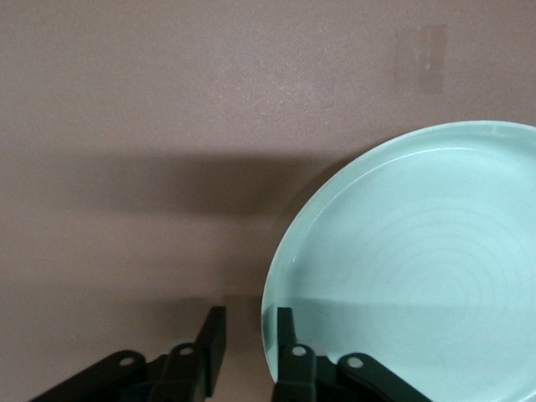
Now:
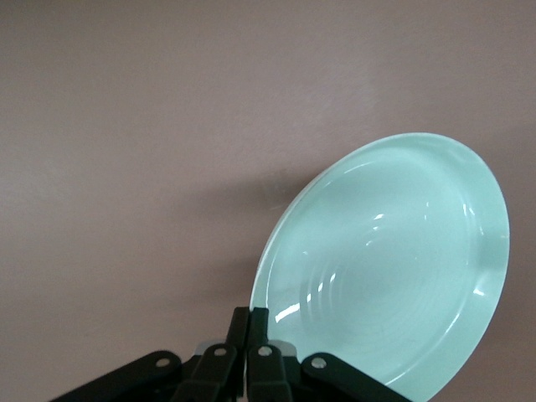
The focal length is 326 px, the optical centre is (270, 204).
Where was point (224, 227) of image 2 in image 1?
[299, 107]
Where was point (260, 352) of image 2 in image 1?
on the gripper
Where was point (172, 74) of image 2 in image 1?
out of view
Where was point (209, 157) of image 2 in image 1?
out of view
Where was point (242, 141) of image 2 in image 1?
out of view
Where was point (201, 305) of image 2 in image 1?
[206, 247]
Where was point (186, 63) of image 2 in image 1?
out of view
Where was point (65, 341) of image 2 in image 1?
out of view
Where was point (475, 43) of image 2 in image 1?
out of view
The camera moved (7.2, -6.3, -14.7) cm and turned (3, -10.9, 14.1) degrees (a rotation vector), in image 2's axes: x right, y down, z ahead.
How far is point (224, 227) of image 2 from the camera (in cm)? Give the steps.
In image 1: (299, 107)
Lens distortion: small
Without the rotation = (299, 107) rotated by (-3, 10.9, -14.1) degrees = (339, 111)
Parallax in y = 111 - 227 = -116 px
Pixels from centre = 111 - 204 = -93 px
Depth = (focal length × move down - pixels from centre × move ahead) / parallax = (326 × (-6.3) - (-93) × (-14.7)) / (-116) = (-2053.8 - 1367.1) / (-116) = -3420.9 / (-116) = 29.5 cm
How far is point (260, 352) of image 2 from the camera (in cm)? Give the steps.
In image 1: it moves with the camera, so can't triangulate
Depth ≈ 11.6 cm
